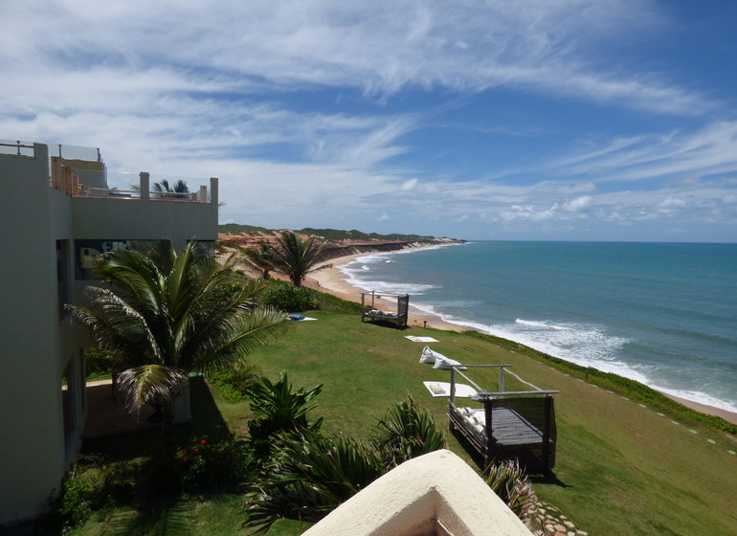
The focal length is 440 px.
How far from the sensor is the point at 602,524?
693 cm

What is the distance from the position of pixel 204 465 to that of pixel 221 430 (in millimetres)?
2097

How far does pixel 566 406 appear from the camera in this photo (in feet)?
42.2

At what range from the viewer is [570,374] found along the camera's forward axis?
17500mm

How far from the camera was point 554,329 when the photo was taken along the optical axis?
34.3m

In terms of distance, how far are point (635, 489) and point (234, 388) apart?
962 cm

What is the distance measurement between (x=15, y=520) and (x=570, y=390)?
1461 cm

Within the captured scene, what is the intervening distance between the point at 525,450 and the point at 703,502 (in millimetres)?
4282

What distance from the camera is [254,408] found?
852 centimetres

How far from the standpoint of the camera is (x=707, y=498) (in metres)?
9.26

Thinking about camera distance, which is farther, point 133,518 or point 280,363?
point 280,363

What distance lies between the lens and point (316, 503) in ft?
14.5

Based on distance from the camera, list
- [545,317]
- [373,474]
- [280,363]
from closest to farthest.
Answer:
[373,474] → [280,363] → [545,317]

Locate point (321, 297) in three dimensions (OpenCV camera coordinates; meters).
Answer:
(-3.07, 1.89, 28.22)

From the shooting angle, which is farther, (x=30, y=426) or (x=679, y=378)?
(x=679, y=378)

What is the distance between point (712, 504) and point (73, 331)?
527 inches

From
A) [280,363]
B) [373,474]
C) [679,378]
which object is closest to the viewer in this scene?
[373,474]

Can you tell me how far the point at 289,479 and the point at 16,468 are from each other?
510 centimetres

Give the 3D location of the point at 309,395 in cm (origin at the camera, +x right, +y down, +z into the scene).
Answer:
(-119, 258, 879)

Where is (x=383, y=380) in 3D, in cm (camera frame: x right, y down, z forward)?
(44, 333, 1288)

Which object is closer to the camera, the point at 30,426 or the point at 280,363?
the point at 30,426

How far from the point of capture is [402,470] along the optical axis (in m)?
2.36

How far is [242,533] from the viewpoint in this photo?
633cm
